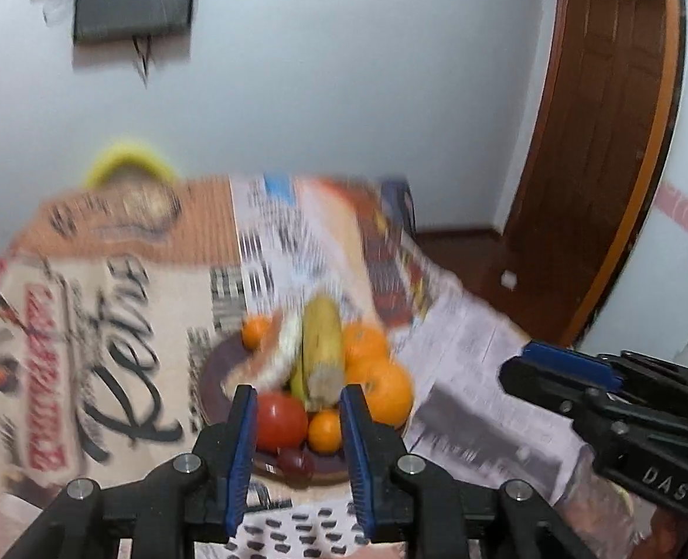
What is the depth value of point (133, 278)? A rough figure will do.
Approximately 38 cm.
Which of point (21, 401) and point (537, 439) is at the greater distance from the camera?
Farther: point (537, 439)
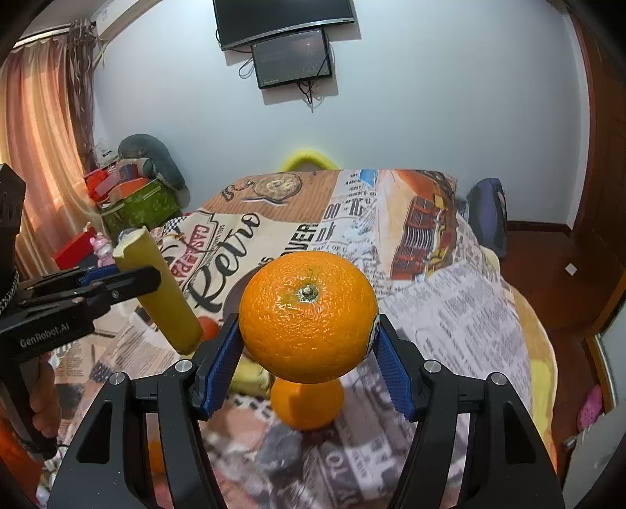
What is the depth value of point (227, 146)? A rough figure will do.
Approximately 133 cm.
Which of point (411, 310) and point (402, 118) is at the greater distance from the camera?
Farther: point (402, 118)
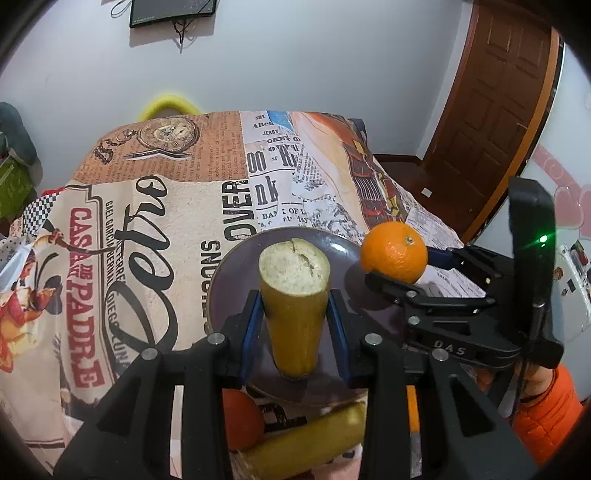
What is the depth value of point (245, 202)? A rough figure will do.
Approximately 31 cm.
Which of point (406, 145) and point (346, 255) is at the greater distance from the camera?
Farther: point (406, 145)
